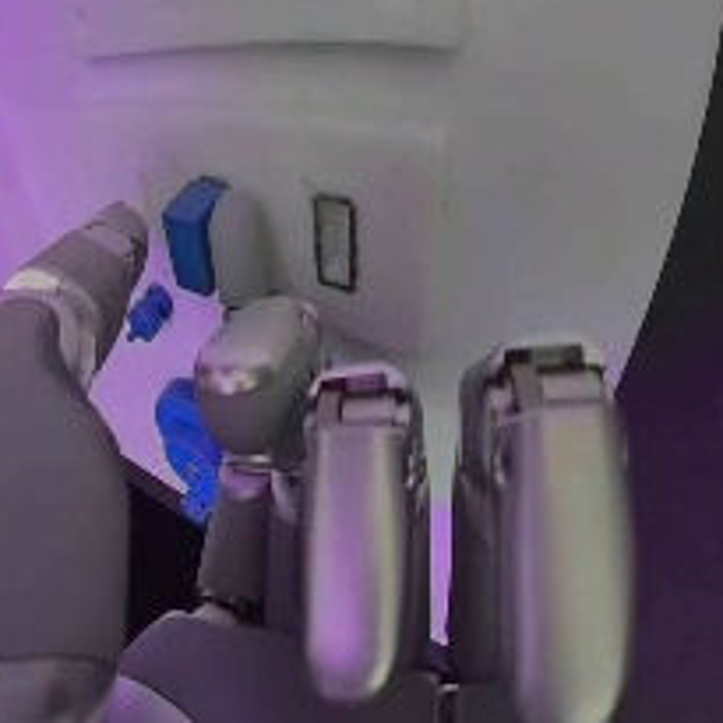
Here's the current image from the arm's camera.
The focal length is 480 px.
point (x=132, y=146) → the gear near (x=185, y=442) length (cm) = 10.5
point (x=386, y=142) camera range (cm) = 10.4
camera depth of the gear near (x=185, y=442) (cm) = 19.2
